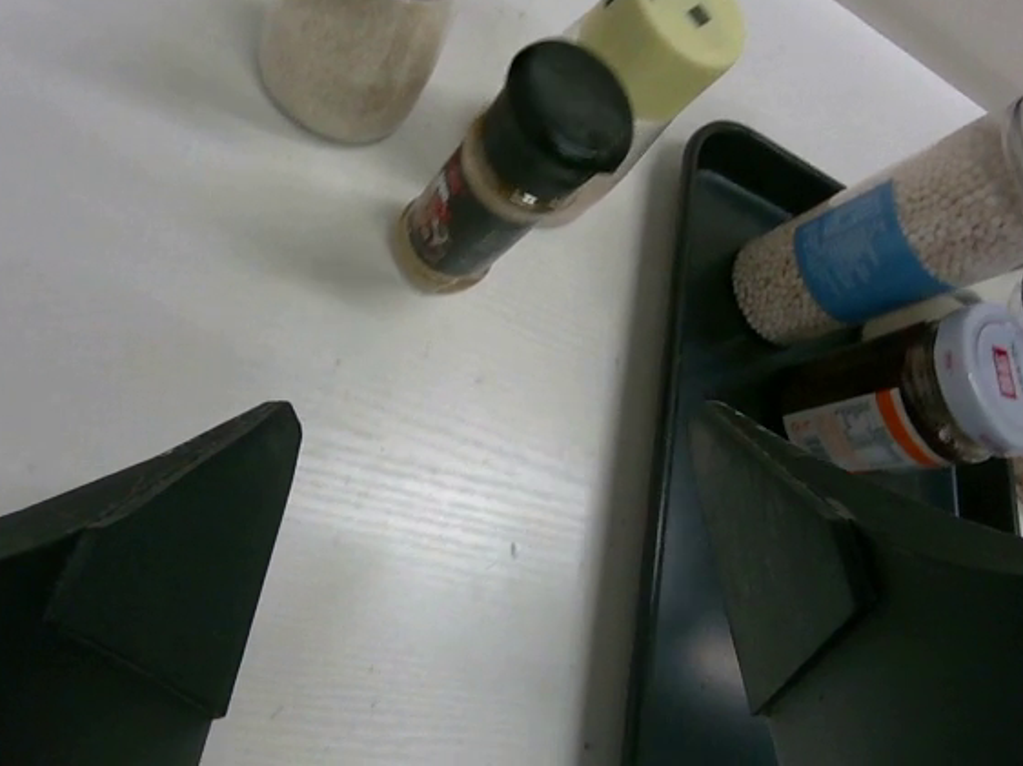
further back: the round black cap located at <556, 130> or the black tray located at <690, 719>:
black tray
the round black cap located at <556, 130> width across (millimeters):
39
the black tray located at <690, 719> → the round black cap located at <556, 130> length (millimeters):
228
